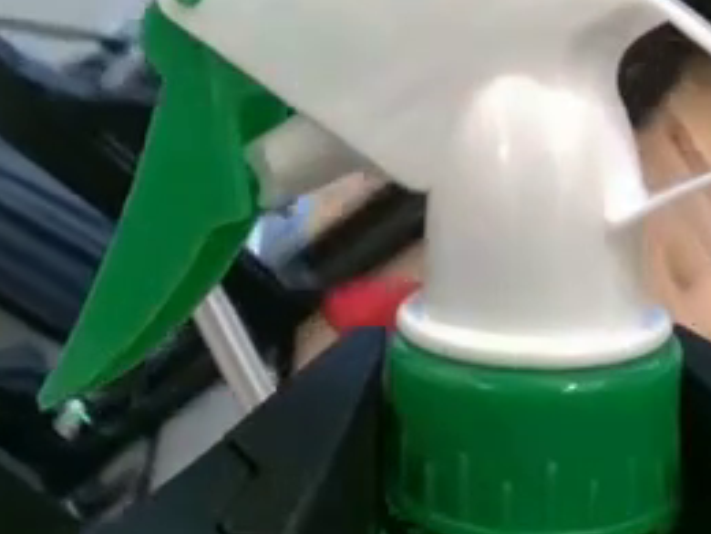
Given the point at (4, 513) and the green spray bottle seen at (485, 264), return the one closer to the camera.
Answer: The green spray bottle seen at (485, 264).
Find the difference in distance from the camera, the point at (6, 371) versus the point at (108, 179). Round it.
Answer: Roughly 6 inches.
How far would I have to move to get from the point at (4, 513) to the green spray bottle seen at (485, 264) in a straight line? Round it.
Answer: Roughly 30 inches.
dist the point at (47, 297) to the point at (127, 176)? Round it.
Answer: Roughly 93 inches.
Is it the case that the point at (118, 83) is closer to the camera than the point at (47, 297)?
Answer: Yes.
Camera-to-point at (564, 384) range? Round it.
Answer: Roughly 3 inches.
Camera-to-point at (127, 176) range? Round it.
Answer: Roughly 24 inches.
